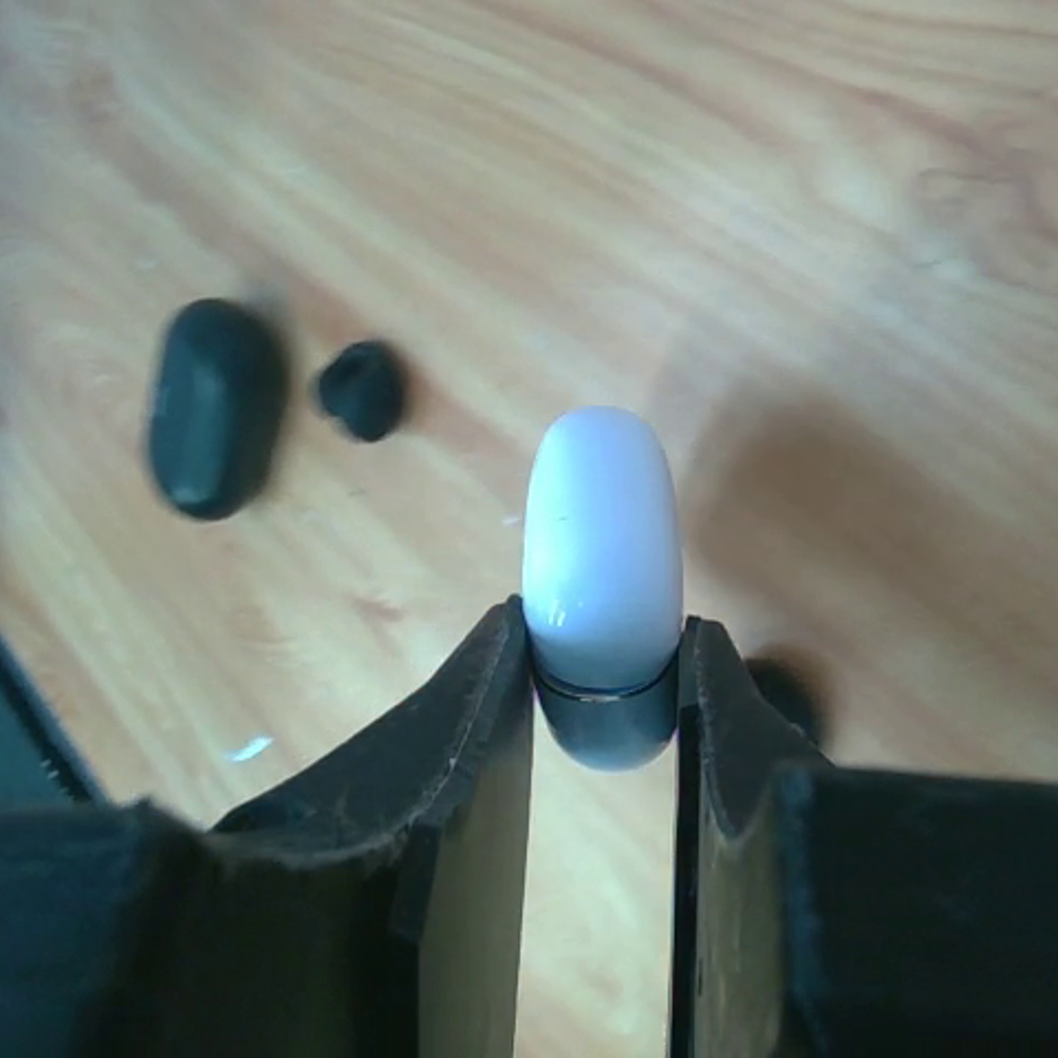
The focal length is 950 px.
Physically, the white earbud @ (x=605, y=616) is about 5.3 centimeters in length.
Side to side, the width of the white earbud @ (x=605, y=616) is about 2.2 centimeters.
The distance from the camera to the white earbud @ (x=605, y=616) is 12.7 centimeters.
